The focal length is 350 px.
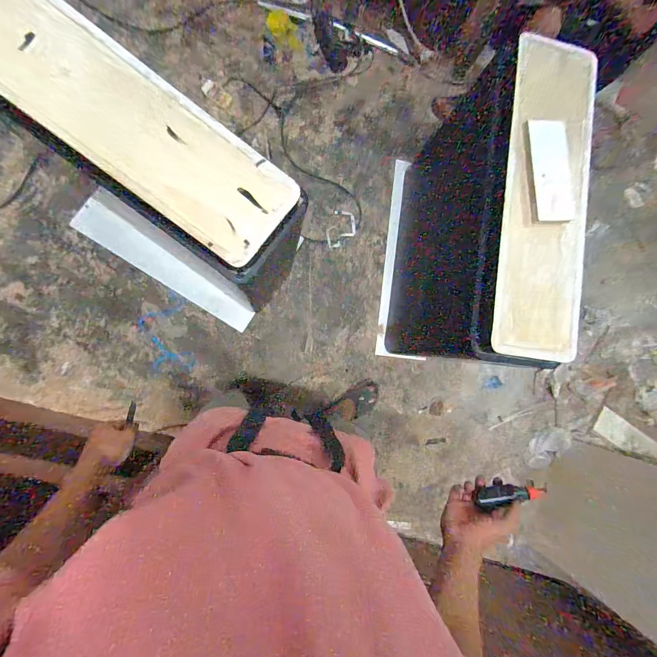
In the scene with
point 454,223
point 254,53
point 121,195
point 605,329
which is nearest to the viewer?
point 121,195

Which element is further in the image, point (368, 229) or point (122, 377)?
point (368, 229)

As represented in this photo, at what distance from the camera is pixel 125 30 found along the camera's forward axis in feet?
4.318

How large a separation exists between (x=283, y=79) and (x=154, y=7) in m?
0.555

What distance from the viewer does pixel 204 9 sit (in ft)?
4.492

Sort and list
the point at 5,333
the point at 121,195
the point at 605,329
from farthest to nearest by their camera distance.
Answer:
1. the point at 605,329
2. the point at 5,333
3. the point at 121,195

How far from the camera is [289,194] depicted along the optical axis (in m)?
0.678

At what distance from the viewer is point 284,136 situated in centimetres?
140.2

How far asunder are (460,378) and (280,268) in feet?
2.877

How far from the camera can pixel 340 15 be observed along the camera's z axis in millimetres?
1402

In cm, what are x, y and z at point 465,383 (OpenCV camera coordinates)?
(58.2, 23.3, 146.6)

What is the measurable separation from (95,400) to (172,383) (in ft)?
0.854

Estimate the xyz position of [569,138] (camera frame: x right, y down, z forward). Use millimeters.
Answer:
(557, -440, 799)

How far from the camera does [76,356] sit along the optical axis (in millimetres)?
1243

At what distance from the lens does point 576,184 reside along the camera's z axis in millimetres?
805

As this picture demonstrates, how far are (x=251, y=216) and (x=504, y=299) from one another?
0.568 meters

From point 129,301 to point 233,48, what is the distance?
108.5 centimetres

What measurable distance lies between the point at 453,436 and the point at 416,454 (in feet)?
0.596

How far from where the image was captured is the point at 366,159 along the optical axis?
56.99 inches

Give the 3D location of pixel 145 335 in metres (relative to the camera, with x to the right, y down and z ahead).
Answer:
(-0.679, 0.026, 1.282)

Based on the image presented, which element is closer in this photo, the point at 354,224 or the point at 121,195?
the point at 121,195

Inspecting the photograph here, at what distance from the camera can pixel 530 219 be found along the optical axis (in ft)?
2.577
